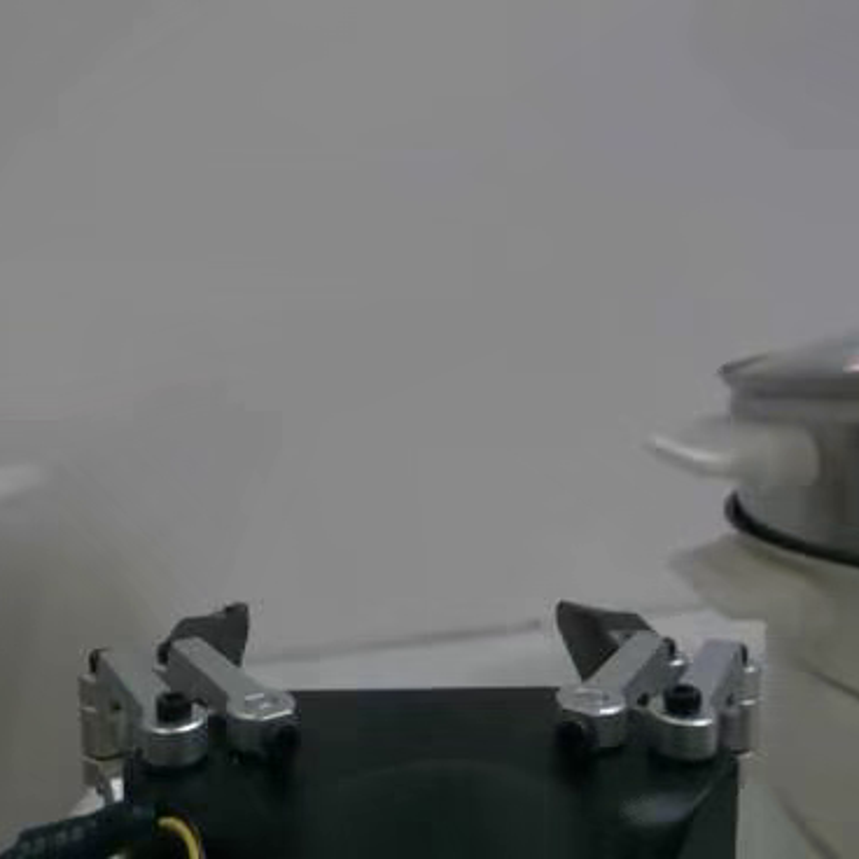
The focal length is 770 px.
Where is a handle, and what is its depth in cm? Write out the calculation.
Pixel: (759, 454)
Edge pixels: (650, 439), (819, 462)
Size in pixels = √((819 − 650)² + (462 − 439)²) = 171 px
True size ≈ 7.4 cm
Distance = focal length × true size ÷ size in pixels = 770 × 7.4 ÷ 171 = 33.3 cm
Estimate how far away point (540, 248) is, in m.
0.637
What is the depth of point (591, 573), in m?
0.663
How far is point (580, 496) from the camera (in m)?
0.657
